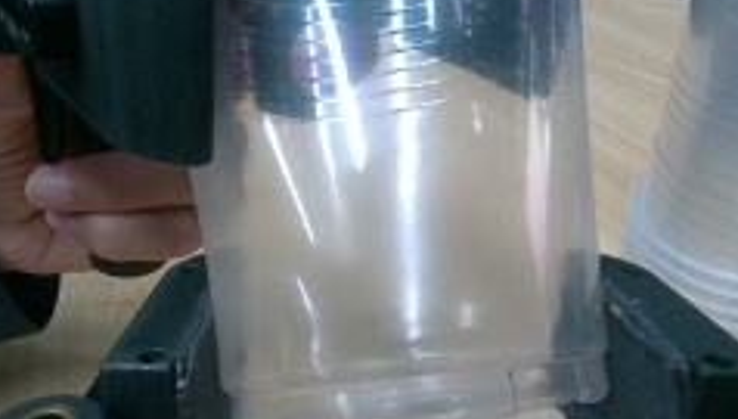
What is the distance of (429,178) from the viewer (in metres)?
0.083

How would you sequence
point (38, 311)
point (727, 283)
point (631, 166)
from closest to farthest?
point (727, 283)
point (38, 311)
point (631, 166)

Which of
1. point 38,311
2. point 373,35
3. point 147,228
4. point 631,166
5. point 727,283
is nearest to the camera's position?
point 373,35

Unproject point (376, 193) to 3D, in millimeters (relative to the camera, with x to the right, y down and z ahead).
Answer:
(1, -2, 83)

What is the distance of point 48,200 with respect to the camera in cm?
19.7

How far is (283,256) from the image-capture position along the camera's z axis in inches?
3.34

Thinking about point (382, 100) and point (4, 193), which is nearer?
point (382, 100)

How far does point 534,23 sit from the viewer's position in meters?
0.085

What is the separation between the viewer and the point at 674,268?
0.185 m

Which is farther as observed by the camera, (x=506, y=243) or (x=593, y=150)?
(x=593, y=150)

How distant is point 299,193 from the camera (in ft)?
0.276

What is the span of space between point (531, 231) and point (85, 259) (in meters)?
0.199

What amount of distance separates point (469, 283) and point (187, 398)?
37mm

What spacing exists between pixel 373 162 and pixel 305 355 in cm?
2.5

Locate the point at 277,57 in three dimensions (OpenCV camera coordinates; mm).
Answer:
(-11, -18, 84)

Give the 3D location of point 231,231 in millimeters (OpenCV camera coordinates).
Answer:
(-18, 3, 87)

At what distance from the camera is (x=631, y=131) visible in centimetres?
41.2

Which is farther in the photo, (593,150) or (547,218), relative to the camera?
(593,150)

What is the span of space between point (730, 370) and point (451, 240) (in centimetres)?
3.5

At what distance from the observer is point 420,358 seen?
3.23 inches

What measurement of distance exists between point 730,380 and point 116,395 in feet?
0.230

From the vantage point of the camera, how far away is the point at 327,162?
84 millimetres
